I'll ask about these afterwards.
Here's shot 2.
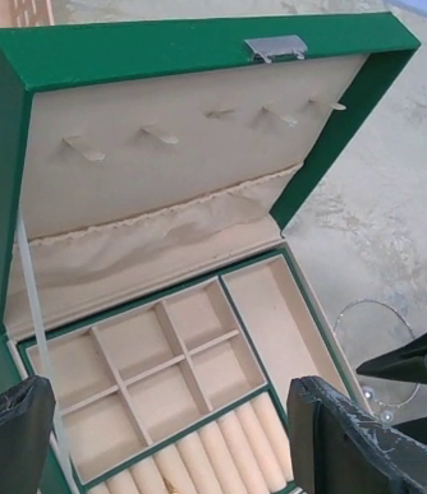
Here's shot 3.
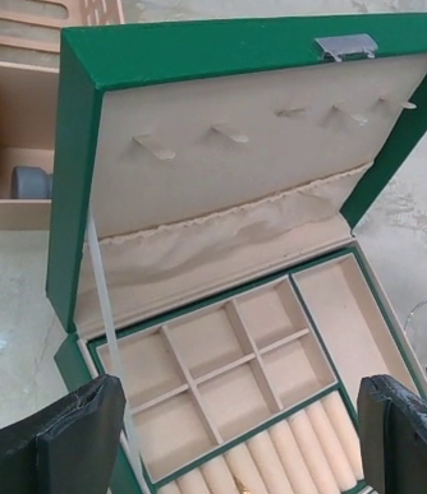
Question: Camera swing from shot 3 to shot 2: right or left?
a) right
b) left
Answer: a

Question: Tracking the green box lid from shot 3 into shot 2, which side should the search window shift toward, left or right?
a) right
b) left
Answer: b

